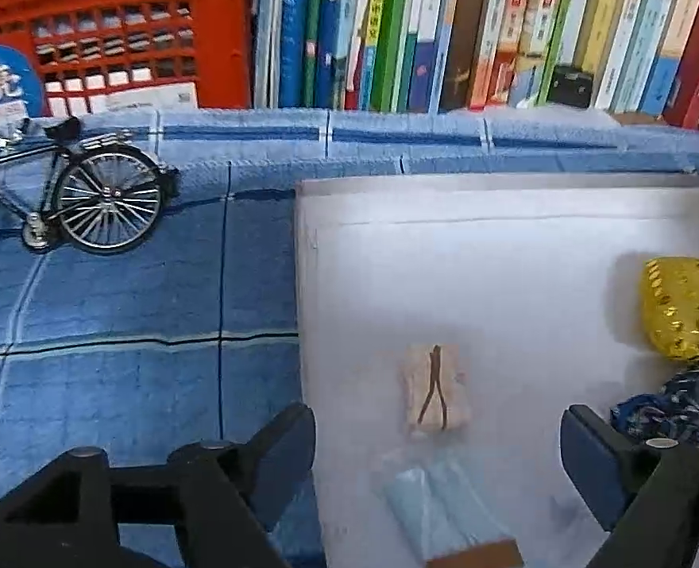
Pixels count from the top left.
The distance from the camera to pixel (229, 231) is 321 millimetres.
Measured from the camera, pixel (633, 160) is 389 millimetres away.
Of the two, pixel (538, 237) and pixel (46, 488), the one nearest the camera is pixel (46, 488).
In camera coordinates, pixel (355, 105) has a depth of 399 millimetres.
